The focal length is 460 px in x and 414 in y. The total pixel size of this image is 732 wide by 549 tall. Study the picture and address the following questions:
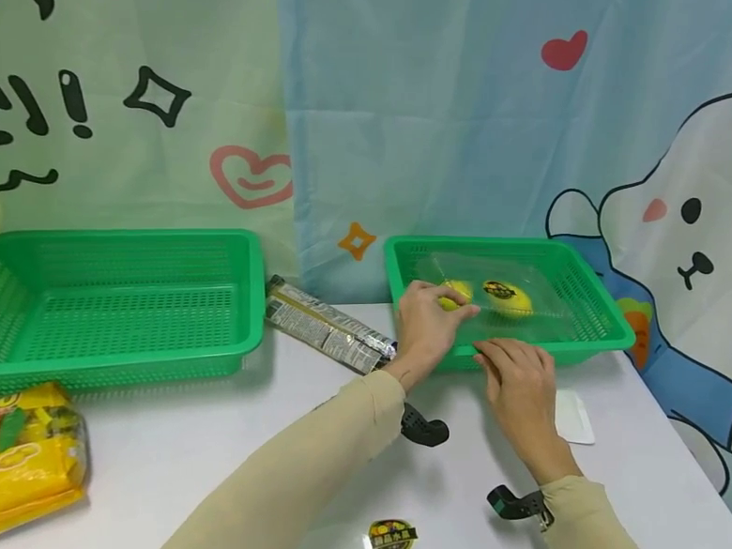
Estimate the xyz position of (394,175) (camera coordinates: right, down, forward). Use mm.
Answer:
(41, -157, 664)

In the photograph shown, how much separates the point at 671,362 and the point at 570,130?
41.5 cm

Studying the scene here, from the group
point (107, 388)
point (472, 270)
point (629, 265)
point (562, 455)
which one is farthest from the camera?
point (472, 270)

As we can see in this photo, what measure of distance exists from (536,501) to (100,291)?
2.201ft

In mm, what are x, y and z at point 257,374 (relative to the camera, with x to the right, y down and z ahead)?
(-149, 154, 654)

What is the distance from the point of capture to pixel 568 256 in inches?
30.85

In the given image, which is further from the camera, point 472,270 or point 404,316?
point 472,270

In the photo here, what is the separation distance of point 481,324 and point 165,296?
19.46 inches

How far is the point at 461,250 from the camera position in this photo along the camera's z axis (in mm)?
772

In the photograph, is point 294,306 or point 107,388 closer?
point 107,388

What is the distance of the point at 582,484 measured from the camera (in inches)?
17.56

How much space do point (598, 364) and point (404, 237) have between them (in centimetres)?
38.4

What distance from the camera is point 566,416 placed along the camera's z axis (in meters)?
0.63

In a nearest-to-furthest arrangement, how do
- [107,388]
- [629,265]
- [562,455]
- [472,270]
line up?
[562,455] → [107,388] → [629,265] → [472,270]

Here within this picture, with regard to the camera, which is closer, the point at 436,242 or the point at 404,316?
the point at 404,316

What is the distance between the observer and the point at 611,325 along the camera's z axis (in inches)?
26.31

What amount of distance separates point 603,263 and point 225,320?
60.5cm

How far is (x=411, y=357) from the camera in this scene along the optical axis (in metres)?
0.49

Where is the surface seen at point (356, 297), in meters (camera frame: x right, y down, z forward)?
(-0.017, 0.049, 0.867)

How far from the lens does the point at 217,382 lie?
62.4 cm

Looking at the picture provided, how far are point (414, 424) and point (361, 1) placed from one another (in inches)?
18.81

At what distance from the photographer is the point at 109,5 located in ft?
1.60

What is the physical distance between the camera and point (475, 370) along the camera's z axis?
666 millimetres
